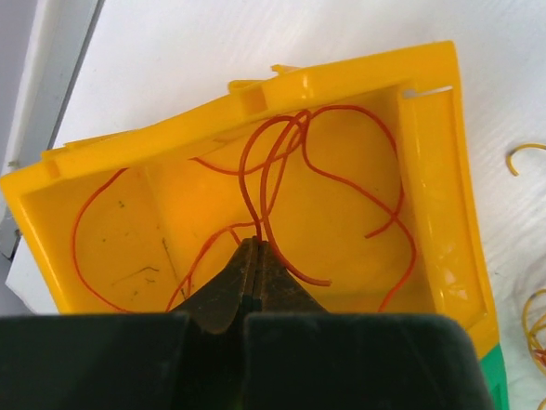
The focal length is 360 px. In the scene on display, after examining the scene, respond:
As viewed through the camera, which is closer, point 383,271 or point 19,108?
point 383,271

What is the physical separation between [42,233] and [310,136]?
126mm

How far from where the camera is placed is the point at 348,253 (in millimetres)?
187

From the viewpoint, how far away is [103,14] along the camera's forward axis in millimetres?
197

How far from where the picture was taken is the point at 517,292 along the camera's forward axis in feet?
0.550

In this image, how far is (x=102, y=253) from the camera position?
0.583 feet

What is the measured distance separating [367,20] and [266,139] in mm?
69

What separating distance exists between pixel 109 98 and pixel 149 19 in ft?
0.172

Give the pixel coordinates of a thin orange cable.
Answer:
(281,154)

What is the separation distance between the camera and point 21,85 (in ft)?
0.804

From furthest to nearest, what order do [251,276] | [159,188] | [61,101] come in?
[61,101]
[159,188]
[251,276]

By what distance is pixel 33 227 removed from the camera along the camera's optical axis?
0.497 feet

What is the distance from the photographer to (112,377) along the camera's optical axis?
0.030m

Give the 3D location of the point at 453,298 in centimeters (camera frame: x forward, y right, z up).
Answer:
(13.5, 6.8, -3.5)

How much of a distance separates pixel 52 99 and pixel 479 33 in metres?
0.255

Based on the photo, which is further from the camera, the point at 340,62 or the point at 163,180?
the point at 163,180

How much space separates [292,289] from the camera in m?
0.091

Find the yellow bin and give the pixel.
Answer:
[430, 164]

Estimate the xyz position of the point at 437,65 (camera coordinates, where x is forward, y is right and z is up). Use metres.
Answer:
(0.118, 0.054, 0.046)
